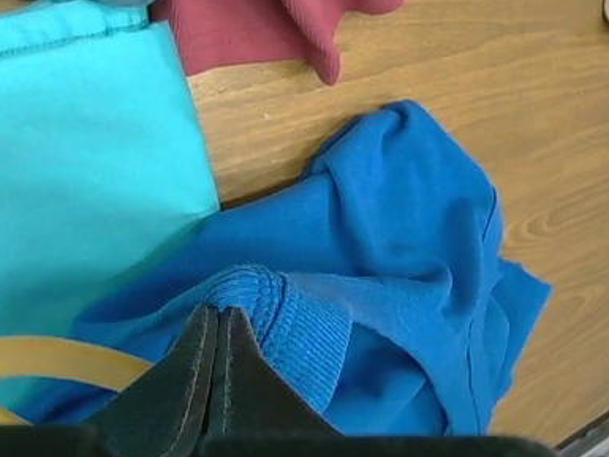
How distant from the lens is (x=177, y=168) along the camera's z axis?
0.824ft

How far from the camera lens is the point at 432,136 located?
347mm

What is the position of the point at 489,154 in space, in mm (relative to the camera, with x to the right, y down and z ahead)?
(120, -49, 418)

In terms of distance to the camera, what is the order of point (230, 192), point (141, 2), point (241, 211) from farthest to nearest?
point (230, 192), point (241, 211), point (141, 2)

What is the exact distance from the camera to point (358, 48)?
0.339m

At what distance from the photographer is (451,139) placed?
0.355 meters

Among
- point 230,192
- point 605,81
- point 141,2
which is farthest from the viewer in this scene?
point 605,81

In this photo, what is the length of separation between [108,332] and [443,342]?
0.164m

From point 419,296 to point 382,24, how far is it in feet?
0.505

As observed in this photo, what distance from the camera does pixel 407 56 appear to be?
14.23 inches

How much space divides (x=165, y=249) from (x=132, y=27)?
88mm

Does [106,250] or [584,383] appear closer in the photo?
[106,250]

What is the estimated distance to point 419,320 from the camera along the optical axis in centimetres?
29.2

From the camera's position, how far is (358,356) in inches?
11.85

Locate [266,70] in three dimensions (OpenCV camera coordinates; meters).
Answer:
(-0.019, -0.078, 0.305)

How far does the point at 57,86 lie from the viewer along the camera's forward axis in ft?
0.701

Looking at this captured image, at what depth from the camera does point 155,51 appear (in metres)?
0.232

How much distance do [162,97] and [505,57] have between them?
26.2cm

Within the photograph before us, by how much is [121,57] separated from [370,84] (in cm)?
16.2

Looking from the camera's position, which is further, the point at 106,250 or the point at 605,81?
the point at 605,81

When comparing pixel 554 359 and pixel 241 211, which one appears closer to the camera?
pixel 241 211

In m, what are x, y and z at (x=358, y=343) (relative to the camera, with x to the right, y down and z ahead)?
(0.025, 0.056, 0.301)
